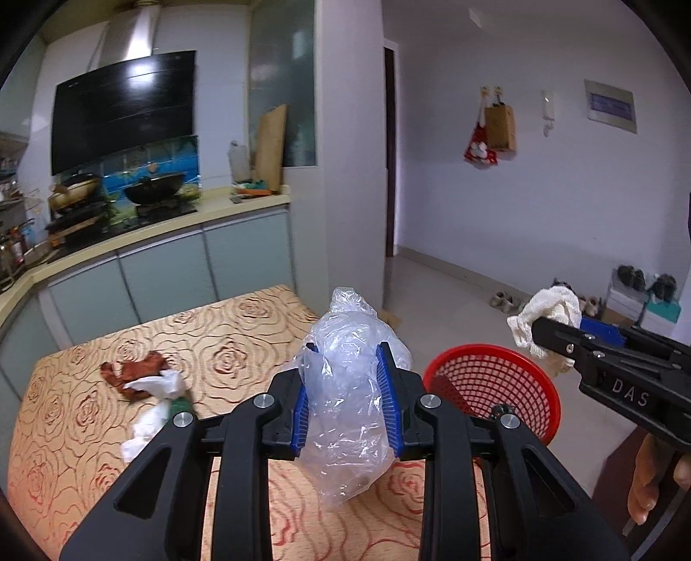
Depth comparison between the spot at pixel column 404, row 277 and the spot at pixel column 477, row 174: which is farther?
the spot at pixel column 404, row 277
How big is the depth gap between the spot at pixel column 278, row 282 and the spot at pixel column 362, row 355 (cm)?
108.3 centimetres
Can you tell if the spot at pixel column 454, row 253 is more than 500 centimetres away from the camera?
no
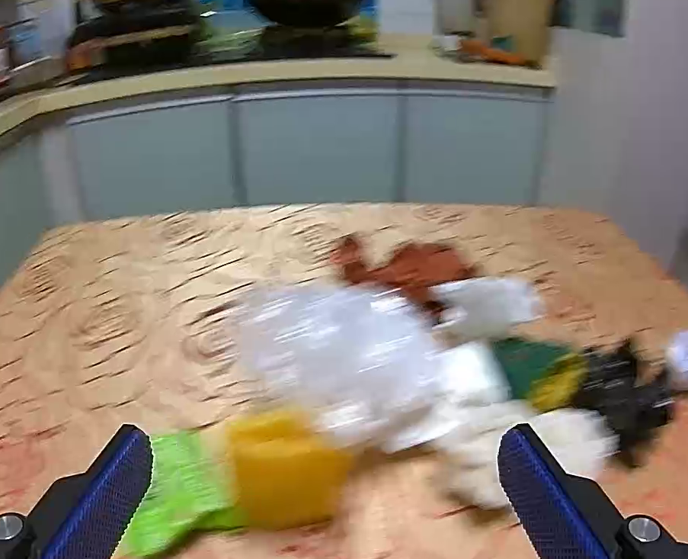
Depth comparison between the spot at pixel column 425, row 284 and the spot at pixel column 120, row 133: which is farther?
the spot at pixel column 120, row 133
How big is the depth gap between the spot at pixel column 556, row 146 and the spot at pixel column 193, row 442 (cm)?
81.8 centimetres
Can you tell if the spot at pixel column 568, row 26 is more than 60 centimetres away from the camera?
yes
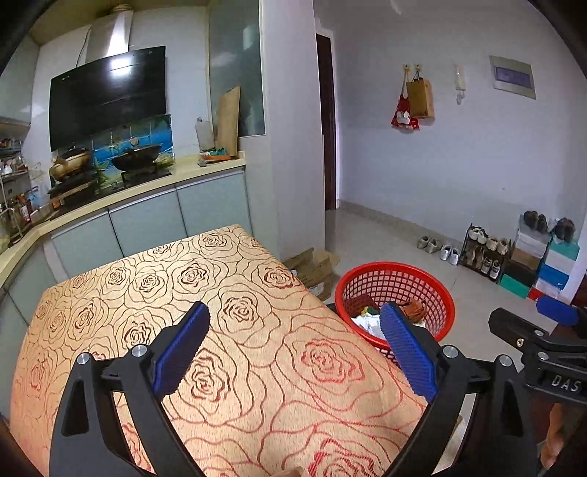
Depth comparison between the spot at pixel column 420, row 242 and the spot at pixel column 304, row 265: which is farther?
the spot at pixel column 420, row 242
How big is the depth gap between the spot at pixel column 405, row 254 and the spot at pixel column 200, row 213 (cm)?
55.5 centimetres
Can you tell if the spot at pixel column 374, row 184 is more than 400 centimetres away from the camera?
no
